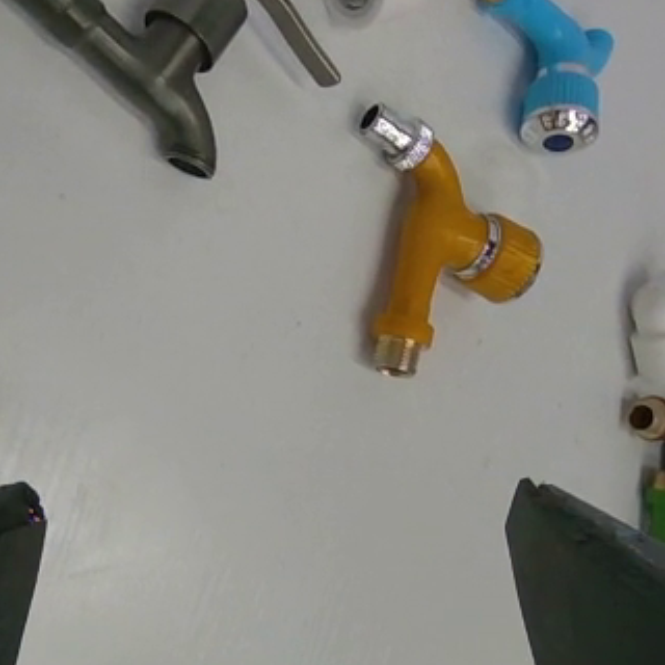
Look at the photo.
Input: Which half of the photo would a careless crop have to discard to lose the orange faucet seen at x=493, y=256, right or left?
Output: right
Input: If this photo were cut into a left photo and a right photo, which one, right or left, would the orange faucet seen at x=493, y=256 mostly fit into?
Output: right
